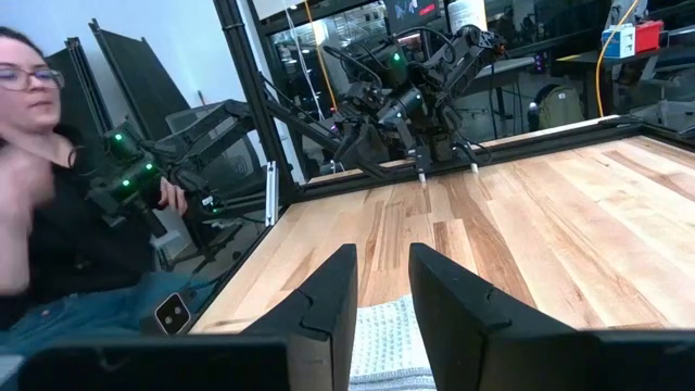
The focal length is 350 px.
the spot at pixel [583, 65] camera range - 2383 mm
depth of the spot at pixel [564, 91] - 2766 mm
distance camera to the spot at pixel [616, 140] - 682 mm
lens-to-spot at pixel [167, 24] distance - 2703 mm
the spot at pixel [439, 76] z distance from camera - 654 mm
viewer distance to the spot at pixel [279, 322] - 60 mm
